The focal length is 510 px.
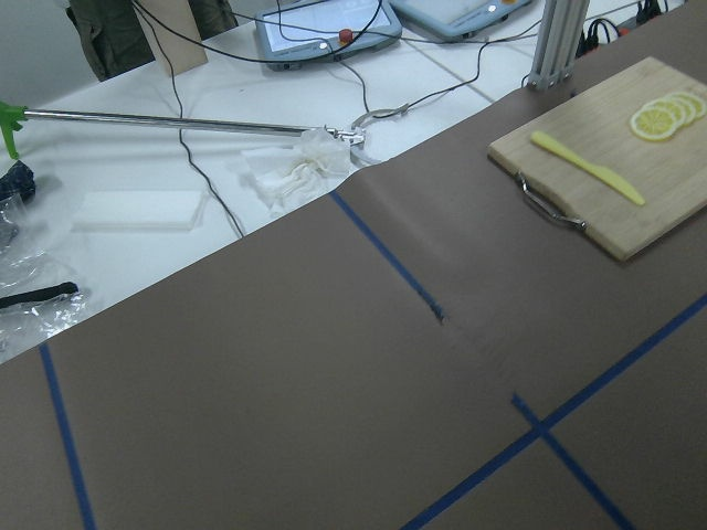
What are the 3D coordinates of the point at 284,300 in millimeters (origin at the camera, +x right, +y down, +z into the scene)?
(-83, 39, 611)

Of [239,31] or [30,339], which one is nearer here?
[30,339]

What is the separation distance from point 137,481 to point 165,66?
886 mm

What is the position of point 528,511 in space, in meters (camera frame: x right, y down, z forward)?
(0.155, 0.216, 0.454)

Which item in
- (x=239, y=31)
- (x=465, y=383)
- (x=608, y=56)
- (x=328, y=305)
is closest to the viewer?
(x=465, y=383)

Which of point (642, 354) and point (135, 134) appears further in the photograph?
point (135, 134)

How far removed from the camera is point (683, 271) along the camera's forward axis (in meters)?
0.586

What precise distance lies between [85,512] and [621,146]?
0.759 metres

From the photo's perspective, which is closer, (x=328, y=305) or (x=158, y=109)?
(x=328, y=305)

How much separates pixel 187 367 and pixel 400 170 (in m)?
0.383

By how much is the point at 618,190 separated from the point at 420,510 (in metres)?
0.453

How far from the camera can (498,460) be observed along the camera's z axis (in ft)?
1.581

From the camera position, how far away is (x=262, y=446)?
51.0cm

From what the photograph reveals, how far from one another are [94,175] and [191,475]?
2.150 ft

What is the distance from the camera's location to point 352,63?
3.524 ft

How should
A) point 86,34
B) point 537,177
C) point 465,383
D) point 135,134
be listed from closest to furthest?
point 465,383
point 537,177
point 135,134
point 86,34

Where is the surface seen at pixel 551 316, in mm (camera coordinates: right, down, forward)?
(218, 53, 567)

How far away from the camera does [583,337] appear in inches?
21.60

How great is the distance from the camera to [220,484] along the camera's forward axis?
493mm

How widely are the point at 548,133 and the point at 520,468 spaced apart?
458mm

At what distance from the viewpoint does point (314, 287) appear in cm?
61.8

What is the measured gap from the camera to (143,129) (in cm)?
100.5

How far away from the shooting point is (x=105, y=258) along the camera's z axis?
32.05 inches
